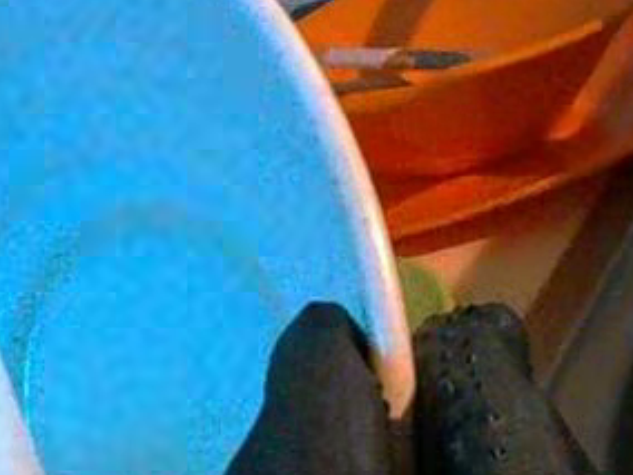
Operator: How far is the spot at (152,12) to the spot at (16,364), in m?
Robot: Around 0.089 m.
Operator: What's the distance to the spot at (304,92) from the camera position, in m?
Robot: Around 0.089 m.
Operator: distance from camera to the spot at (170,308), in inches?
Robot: Around 6.3 in.
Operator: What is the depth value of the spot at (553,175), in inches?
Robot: Around 12.5 in.
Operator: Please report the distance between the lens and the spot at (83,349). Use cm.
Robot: Around 17.6 cm.
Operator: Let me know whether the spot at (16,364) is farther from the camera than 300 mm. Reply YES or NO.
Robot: NO.
